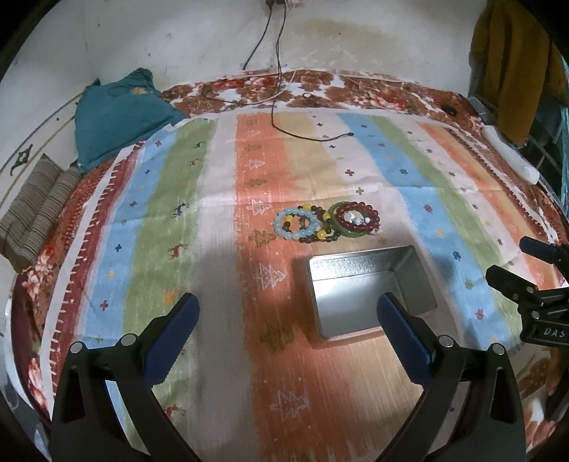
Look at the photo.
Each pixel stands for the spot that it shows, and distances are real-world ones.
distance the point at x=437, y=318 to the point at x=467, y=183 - 447 mm
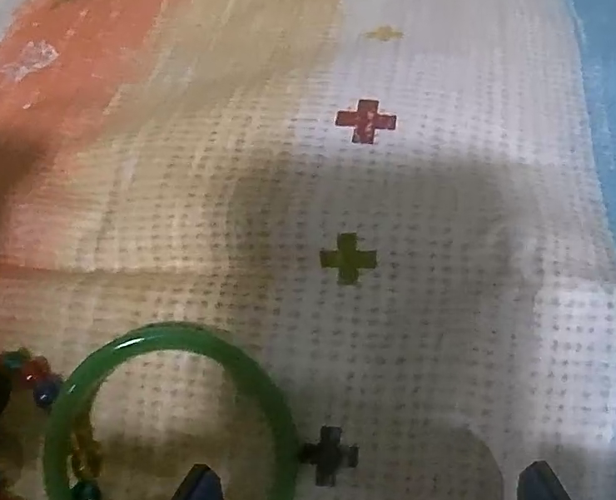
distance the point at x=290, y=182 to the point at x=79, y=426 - 101 mm
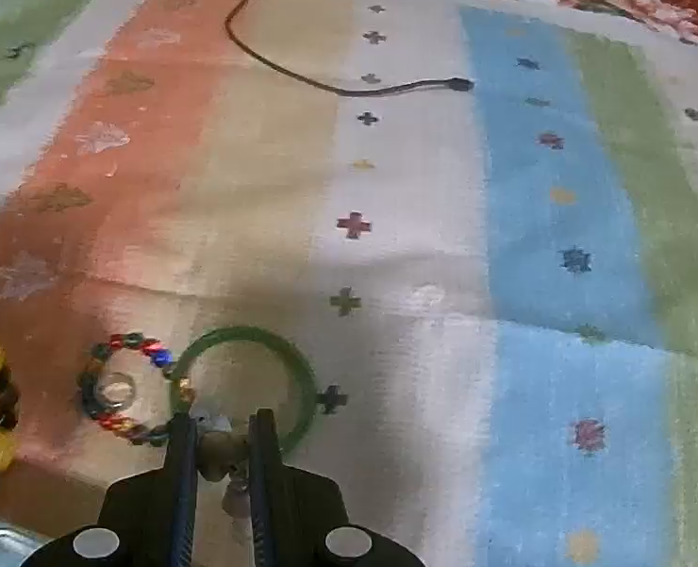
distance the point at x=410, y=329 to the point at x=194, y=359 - 115 mm
